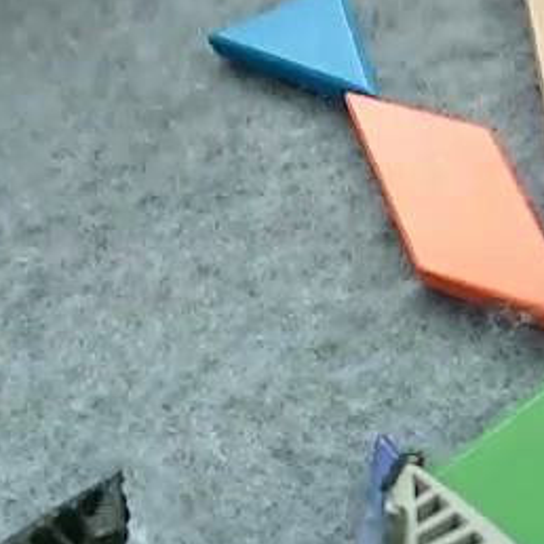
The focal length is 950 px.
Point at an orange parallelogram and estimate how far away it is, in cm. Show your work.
Location: (477, 243)
Edge pixels: (406, 243), (519, 186)
Size in the image = sqrt((519 - 406)**2 + (243 - 186)**2) = 127 px
Physical size ~ 2.5 cm
Distance = focal length * physical size / size in the image = 950 * 2.5 / 127 = 18.7 cm
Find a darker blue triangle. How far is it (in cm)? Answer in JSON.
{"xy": [302, 43], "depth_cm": 22.6}
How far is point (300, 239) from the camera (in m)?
0.221
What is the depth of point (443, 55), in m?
0.221
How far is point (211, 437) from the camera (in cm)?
21.4
